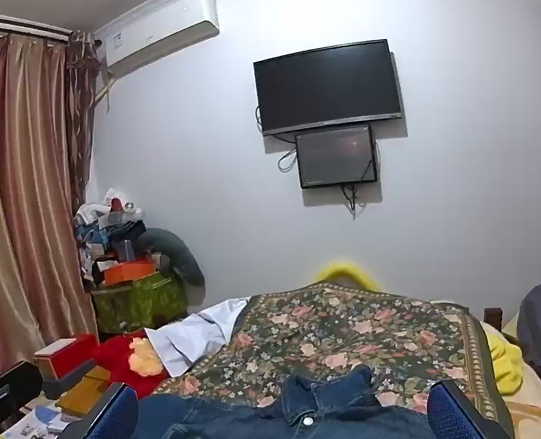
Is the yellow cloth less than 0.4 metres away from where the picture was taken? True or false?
False
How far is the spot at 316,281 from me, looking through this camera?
1.87 metres
